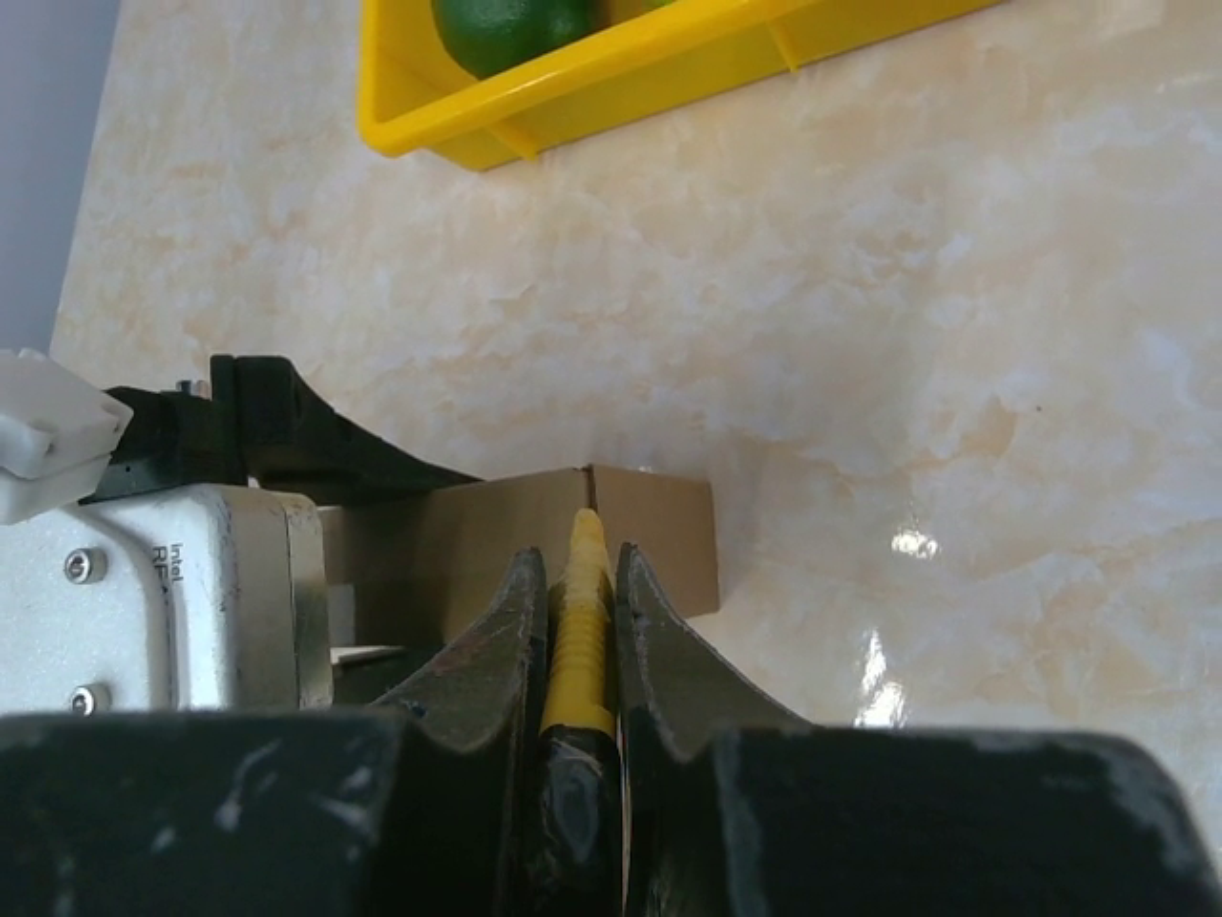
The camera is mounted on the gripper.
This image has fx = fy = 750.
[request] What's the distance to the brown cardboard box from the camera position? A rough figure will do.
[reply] ~25 centimeters
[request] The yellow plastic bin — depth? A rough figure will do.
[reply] ~35 centimeters
